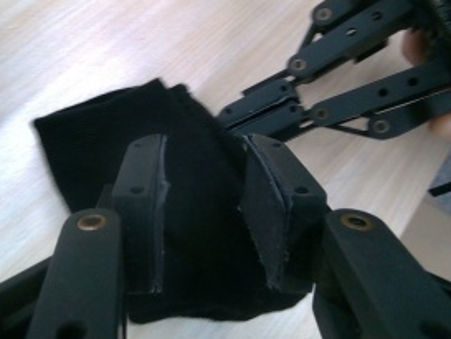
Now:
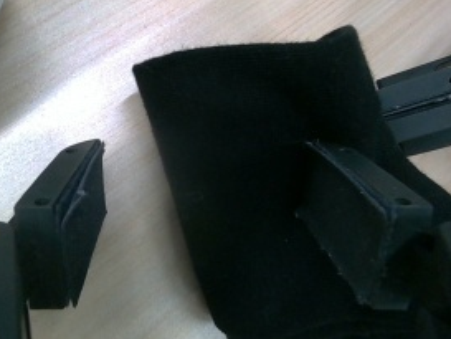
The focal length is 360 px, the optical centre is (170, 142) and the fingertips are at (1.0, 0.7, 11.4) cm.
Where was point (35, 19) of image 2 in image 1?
out of view
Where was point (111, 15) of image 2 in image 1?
[31, 68]
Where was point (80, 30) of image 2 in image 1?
[6, 83]
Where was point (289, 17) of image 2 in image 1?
[178, 49]
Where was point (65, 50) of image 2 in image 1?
out of view
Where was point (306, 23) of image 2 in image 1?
[192, 53]
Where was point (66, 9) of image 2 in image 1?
out of view
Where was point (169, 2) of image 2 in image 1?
[77, 51]
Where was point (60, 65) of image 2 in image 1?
out of view
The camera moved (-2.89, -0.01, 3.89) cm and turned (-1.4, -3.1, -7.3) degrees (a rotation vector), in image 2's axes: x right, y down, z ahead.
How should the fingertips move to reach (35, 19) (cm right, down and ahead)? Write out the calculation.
Match in image 1: out of view, so can't triangulate
Depth: about 12.1 cm
Right of the camera = (x - centre x) * depth / focal length = (35 - 170) * 12.1 / 360 = -4.5 cm
Down from the camera = (y - centre y) * depth / focal length = (19 - 142) * 12.1 / 360 = -4.1 cm
From the fingertips = (right, down, depth) - fingertips = (-4.5, -4.1, 12.1) - (1.0, 0.7, 11.4) = (-5.5, -4.8, 0.7) cm
Between the fingers? no
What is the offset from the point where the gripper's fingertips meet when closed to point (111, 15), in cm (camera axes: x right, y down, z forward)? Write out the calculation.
Match in image 1: (31, 68)
Lens distortion: small
Corrected for the turn = (31, 68) rotated by (1.4, 3.1, 7.3) degrees = (63, 45)
Parallax in x = 63 - 111 = -48 px
Pixels from centre = 63 - 170 = -107 px
Depth = (focal length * move right - pixels from centre * move ahead) / parallax = (360 * (-2.89) - (-107) * 3.89) / (-48) = (-1040.4 - (-416.23)) / (-48) = -624.17 / (-48) = 13.0 cm
Right of the camera = (x - centre x) * depth / focal length = (111 - 170) * 13.0 / 360 = -2.1 cm
Down from the camera = (y - centre y) * depth / focal length = (15 - 142) * 13.0 / 360 = -4.6 cm
From the fingertips = (right, down, depth) - fingertips = (-2.1, -4.6, 13.0) - (1.0, 0.7, 11.4) = (-3.1, -5.3, 1.6) cm
Between the fingers? no
